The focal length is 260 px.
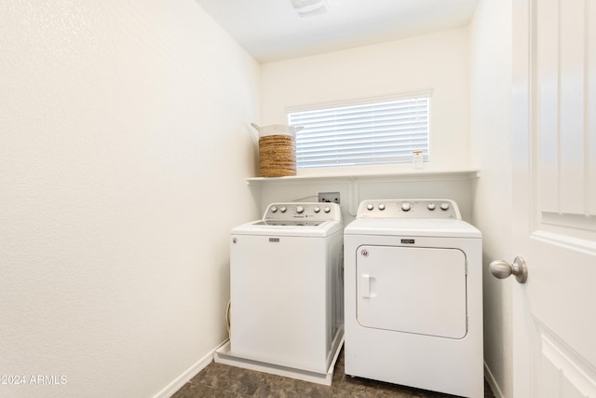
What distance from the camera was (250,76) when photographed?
7.64 feet

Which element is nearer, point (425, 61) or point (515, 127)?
point (515, 127)

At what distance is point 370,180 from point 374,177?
0.05 metres

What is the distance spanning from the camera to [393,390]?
144cm

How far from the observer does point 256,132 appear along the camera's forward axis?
2432 mm

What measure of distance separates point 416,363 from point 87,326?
5.07 ft

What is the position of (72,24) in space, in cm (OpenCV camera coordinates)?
(-88, -68, 102)

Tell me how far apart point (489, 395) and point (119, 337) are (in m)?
1.88

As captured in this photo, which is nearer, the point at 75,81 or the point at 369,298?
the point at 75,81

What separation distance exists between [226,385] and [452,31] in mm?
2880

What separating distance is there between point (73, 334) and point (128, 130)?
88 cm

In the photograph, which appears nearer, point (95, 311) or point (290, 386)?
point (95, 311)

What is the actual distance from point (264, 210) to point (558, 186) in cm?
219

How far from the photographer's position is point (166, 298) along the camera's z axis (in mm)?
1416

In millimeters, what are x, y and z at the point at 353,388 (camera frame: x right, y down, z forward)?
(309, 1056, 1454)

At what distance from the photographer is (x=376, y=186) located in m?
2.17

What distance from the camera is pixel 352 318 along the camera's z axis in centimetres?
147

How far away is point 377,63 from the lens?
7.14 ft

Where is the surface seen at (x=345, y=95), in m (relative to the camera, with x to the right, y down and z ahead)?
(0.41, -0.90, 2.28)

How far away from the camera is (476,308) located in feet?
4.23

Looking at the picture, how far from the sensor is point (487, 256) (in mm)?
1560

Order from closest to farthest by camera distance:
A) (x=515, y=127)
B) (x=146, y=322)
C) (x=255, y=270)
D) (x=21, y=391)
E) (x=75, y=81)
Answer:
(x=515, y=127) < (x=21, y=391) < (x=75, y=81) < (x=146, y=322) < (x=255, y=270)

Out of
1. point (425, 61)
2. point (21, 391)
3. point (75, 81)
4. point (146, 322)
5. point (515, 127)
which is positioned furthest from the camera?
point (425, 61)
